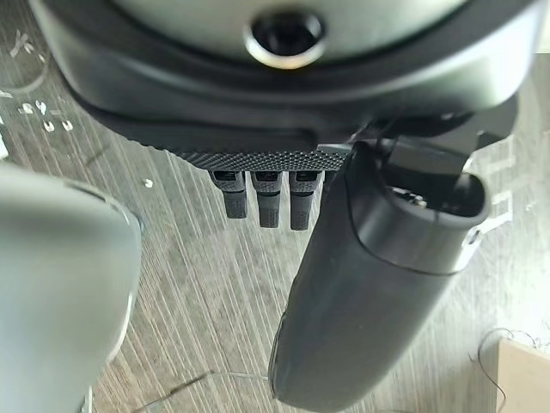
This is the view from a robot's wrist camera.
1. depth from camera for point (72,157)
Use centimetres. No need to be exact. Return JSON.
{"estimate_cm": 54}
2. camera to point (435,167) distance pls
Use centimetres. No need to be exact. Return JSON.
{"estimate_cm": 6}
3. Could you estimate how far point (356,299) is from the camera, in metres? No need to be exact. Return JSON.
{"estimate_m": 0.07}
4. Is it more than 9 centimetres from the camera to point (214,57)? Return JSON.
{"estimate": false}
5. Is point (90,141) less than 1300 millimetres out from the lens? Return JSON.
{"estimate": true}
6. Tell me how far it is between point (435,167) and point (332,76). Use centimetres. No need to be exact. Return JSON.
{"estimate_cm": 3}
